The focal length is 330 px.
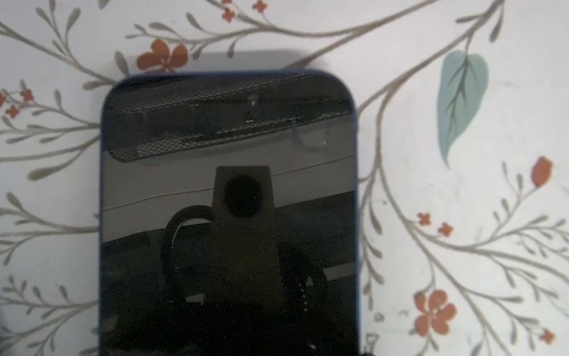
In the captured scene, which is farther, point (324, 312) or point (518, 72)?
point (518, 72)

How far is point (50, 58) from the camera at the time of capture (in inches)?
3.68

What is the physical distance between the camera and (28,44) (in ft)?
0.304

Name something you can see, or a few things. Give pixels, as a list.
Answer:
- blue-rimmed phone (228,221)

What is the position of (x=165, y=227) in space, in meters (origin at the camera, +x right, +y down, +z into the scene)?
(-0.031, 0.012, 0.082)

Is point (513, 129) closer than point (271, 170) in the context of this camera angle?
No

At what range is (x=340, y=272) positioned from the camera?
0.294ft

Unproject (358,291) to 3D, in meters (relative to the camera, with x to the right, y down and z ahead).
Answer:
(0.018, 0.027, 0.090)

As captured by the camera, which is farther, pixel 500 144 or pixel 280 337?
pixel 500 144

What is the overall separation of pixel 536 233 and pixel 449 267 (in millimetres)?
27

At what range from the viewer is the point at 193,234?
0.274ft

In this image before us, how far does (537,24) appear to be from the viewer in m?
0.118

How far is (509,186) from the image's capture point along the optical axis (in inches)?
4.43

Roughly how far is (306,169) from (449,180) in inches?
1.87

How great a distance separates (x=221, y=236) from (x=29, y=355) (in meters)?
0.068

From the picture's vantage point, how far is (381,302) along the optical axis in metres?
0.104

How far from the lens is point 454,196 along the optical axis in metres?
0.110

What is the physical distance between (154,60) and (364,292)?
3.57 inches
